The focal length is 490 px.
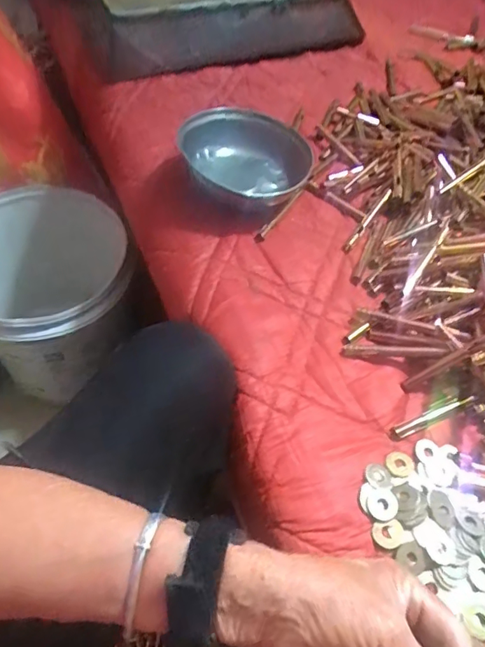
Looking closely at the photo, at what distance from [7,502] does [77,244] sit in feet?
2.288

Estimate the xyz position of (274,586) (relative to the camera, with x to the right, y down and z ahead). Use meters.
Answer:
(0.017, 0.138, 0.257)

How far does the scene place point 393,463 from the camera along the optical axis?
0.381 m

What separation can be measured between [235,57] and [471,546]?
2.134 ft

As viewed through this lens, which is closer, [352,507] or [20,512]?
[20,512]

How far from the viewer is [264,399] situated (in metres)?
0.402

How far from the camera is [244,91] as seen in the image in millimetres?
641

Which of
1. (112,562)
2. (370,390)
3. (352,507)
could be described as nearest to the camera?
(112,562)

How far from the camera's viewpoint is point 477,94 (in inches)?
26.34

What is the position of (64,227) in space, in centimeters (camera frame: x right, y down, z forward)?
(-30.8, -16.6, 84.7)

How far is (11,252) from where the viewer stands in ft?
2.876

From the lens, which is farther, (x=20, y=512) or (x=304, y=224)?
(x=304, y=224)

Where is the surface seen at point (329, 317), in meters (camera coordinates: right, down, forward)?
(0.081, -0.006, 0.458)

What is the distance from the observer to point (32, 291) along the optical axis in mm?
984

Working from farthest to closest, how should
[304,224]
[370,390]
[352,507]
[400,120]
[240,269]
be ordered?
1. [400,120]
2. [304,224]
3. [240,269]
4. [370,390]
5. [352,507]

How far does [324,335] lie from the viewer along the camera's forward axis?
0.446 metres

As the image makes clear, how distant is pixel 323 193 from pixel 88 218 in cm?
48.0

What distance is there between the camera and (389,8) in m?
0.725

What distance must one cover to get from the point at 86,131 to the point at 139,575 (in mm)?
882

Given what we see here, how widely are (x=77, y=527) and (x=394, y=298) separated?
320mm

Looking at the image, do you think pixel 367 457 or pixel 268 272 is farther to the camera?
pixel 268 272

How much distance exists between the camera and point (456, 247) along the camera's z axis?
0.461m

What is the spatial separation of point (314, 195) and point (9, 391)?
0.628 metres
